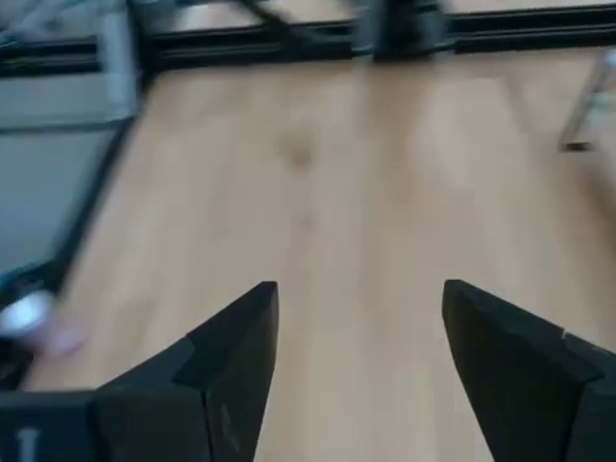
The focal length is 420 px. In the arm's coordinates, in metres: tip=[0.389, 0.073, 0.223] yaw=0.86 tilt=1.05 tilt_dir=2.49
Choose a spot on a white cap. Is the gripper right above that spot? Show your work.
White cap: at (25, 315)
Going straight down, the gripper lands at: (376, 460)
Offset right in the image ~ -0.258 m
Offset up in the image ~ 0.087 m
Image right, in the arm's axes = (cos(yaw), sin(yaw)) = (cos(0.86), sin(0.86)) = (0.652, 0.758)
Image up, in the arm's axes = (-sin(yaw), cos(yaw)) = (-0.758, 0.652)
Move = offset right * image right + offset up * image up = -0.258 * (0.652, 0.758) + 0.087 * (-0.758, 0.652) = (-0.234, -0.139) m
New position = tip + move = (0.389, 0.073) + (-0.234, -0.139) = (0.155, -0.066) m
Distance to move = sqrt((-0.234)**2 + (-0.139)**2) = 0.272 m
Lined up (within 0.02 m)? 0.272 >= 0.02, so no
